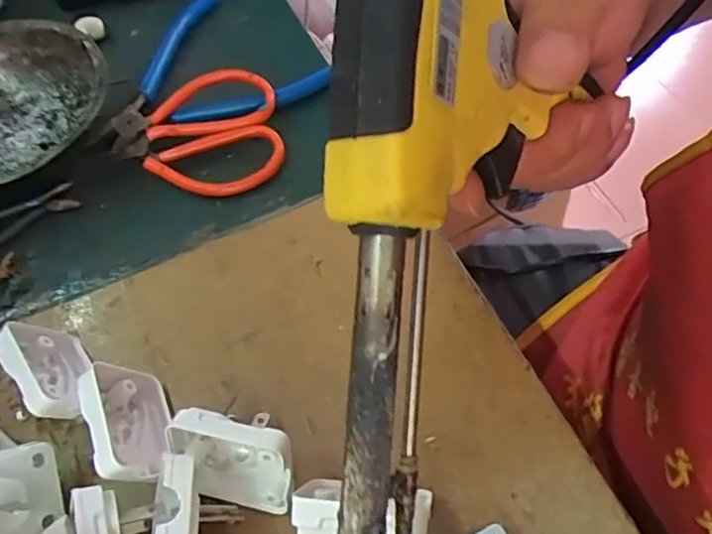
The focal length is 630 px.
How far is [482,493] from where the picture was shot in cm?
24.7

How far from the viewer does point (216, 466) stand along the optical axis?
0.852 feet

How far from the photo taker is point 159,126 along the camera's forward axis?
1.188 feet

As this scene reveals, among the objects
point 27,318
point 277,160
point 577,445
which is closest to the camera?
point 577,445

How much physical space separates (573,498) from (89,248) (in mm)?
266

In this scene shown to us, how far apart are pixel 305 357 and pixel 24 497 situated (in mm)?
124

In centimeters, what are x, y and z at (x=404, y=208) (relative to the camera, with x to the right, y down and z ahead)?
(1.2, -1.5, 15.8)

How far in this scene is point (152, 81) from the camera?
15.28 inches

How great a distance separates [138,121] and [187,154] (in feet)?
0.139

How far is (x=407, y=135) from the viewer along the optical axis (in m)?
0.157

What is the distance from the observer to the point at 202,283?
0.319 meters

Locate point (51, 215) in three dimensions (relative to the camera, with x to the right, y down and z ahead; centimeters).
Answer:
(-17.0, -2.8, 35.1)

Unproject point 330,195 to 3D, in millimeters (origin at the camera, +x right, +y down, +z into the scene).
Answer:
(-7, -19, 169)

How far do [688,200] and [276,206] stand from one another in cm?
20.0

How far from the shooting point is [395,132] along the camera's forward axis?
157 millimetres

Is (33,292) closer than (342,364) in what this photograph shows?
No

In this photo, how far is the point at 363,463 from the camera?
0.167 meters

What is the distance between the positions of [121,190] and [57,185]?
3.7 cm

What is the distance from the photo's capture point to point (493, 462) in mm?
252

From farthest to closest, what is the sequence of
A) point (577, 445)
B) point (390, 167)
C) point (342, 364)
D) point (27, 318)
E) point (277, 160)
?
1. point (277, 160)
2. point (27, 318)
3. point (342, 364)
4. point (577, 445)
5. point (390, 167)

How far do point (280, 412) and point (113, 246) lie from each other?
137mm

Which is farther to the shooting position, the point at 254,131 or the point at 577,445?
the point at 254,131

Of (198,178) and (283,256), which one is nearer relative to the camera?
(283,256)
